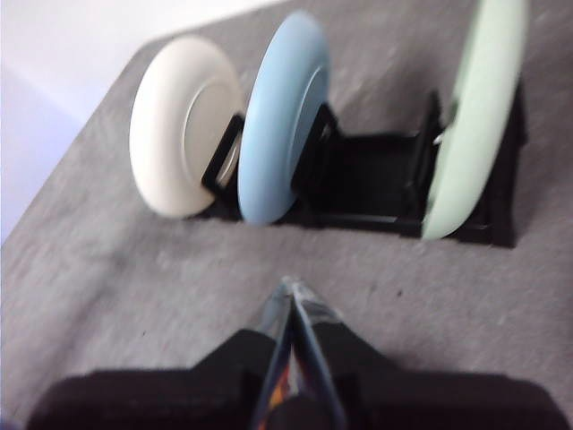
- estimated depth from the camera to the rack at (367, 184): 16.8 in
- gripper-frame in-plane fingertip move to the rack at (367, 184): right 3.1 in, down 2.1 in
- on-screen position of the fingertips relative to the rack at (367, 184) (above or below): below
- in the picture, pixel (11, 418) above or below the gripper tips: below
